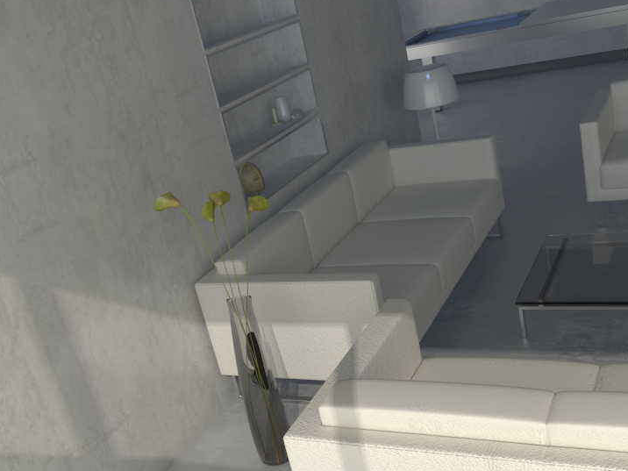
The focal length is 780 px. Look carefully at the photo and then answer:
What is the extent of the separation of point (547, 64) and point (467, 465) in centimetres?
761

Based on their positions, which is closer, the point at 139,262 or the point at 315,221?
the point at 139,262

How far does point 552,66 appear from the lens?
28.3 feet

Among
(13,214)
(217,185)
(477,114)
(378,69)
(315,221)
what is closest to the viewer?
(13,214)

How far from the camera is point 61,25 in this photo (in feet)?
8.69

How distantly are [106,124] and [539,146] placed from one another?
4.08 metres

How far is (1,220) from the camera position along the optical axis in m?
2.38

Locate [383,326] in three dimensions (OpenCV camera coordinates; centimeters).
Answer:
(22, 29, 244)

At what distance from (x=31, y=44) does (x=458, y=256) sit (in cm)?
207

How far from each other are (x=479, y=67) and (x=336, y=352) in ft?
21.9

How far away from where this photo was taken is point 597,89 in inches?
290

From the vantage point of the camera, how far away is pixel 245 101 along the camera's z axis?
364 cm

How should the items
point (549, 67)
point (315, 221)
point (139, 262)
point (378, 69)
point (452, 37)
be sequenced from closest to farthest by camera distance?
point (139, 262) → point (315, 221) → point (378, 69) → point (452, 37) → point (549, 67)

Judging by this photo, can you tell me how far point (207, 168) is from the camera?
3.36 metres

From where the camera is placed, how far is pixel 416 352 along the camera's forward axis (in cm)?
261

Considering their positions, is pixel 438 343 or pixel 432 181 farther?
pixel 432 181

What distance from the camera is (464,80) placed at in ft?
29.8

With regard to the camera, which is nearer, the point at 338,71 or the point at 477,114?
the point at 338,71

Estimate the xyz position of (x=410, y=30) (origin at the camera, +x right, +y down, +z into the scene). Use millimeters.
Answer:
(1106, -2369, 9150)

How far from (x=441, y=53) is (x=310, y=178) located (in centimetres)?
296

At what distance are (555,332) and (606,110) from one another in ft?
5.36

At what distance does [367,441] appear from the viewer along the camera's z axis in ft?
6.18

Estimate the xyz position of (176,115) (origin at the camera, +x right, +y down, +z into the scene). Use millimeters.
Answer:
(-562, -491, 3187)
